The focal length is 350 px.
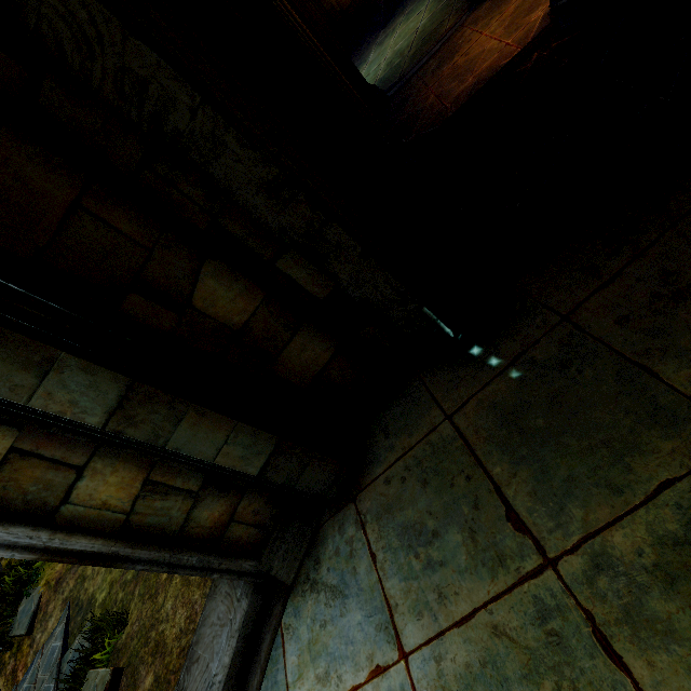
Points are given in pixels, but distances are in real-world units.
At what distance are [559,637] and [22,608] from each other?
33.2ft

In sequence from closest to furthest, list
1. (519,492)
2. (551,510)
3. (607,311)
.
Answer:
(551,510) < (519,492) < (607,311)

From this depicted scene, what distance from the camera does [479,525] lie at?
224cm

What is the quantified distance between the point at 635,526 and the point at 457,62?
24.4 ft

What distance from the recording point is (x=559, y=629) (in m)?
1.75

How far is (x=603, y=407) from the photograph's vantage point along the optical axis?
2.08 m

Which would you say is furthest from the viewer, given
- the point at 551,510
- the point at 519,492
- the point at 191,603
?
the point at 191,603

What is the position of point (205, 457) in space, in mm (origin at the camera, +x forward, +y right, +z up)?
(2381, -964, -770)

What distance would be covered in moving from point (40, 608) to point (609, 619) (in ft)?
31.9

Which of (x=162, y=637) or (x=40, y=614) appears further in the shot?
(x=40, y=614)

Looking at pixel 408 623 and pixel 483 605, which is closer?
pixel 483 605

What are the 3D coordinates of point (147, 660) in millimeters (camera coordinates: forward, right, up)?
(4316, -2475, -3932)

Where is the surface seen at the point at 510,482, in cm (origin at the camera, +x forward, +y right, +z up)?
(224, 107, -89)

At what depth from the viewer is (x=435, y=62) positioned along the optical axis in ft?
22.7

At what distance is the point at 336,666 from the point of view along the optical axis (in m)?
2.46

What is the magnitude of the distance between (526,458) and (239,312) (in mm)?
2238

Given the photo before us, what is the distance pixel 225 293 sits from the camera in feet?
8.25

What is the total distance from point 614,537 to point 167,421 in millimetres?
2596

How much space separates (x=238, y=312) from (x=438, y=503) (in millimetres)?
2043

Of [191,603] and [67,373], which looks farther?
[191,603]

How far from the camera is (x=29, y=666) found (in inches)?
250

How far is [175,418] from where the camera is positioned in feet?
7.27

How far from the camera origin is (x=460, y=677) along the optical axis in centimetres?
194
